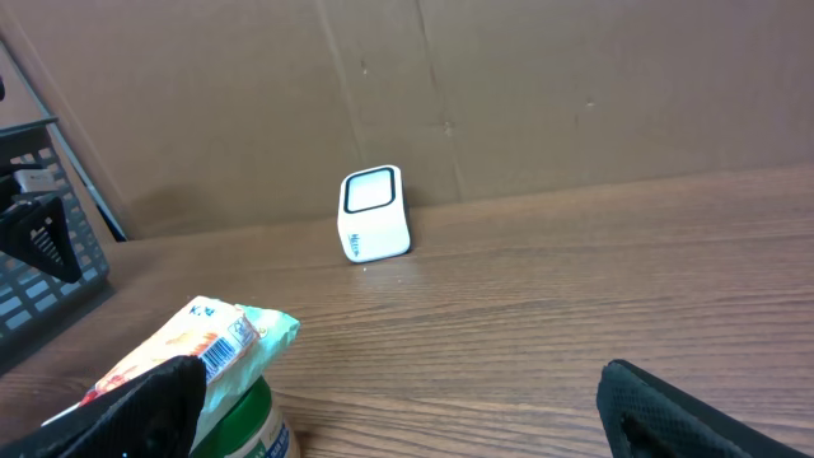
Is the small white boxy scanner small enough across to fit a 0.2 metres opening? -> Yes
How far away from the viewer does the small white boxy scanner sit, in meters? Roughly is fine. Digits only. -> 0.53
